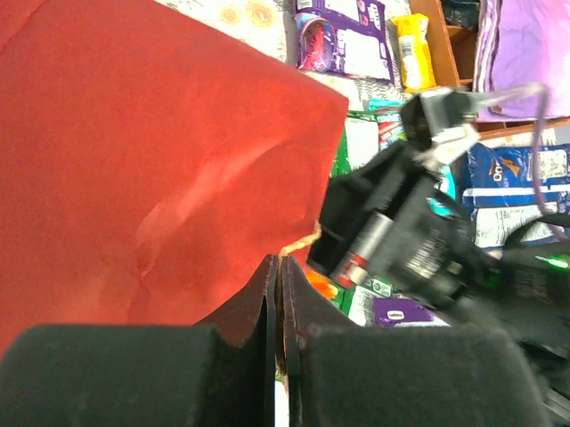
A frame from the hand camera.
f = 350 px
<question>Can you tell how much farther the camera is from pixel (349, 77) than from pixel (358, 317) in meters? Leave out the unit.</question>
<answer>0.074</answer>
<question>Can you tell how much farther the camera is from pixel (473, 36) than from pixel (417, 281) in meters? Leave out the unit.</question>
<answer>0.312</answer>
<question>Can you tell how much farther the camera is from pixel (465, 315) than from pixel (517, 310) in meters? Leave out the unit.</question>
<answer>0.032</answer>
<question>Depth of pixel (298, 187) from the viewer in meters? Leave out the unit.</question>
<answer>0.215</answer>
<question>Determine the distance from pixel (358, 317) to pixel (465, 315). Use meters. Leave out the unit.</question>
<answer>0.204</answer>
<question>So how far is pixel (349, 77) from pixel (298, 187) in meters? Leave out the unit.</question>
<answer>0.338</answer>
